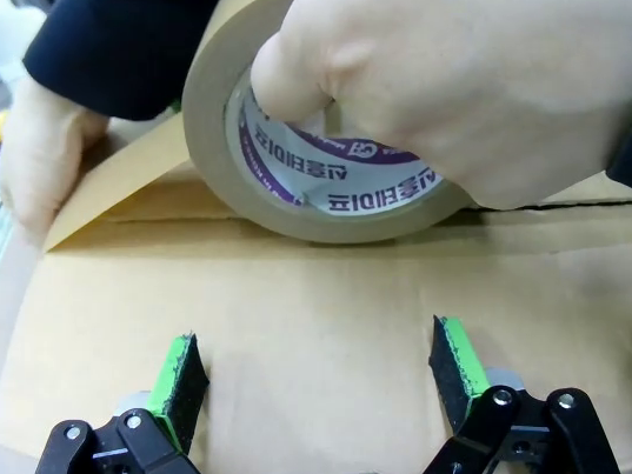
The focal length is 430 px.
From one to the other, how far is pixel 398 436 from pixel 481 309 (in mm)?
53

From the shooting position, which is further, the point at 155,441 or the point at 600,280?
the point at 600,280

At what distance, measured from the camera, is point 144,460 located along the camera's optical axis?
8.1cm

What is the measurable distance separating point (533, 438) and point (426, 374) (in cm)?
5.1

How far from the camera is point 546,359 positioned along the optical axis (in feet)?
0.419

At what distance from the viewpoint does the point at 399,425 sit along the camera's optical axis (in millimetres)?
127

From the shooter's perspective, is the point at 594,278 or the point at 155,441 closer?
the point at 155,441

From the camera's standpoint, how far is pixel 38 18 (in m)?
0.476

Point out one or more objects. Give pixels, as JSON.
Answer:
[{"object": "tape roll", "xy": [310, 172]}]

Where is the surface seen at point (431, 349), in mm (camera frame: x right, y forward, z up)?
(39, 137, -38)

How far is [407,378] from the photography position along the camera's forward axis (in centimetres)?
13.5

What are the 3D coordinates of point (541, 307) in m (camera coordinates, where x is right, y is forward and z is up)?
(0.083, 0.140, -0.026)

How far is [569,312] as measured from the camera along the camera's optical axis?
0.137m

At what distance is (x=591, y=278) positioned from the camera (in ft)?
0.473

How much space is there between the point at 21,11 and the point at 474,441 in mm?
682

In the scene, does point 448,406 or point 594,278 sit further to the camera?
point 594,278

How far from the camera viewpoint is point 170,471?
0.255 feet
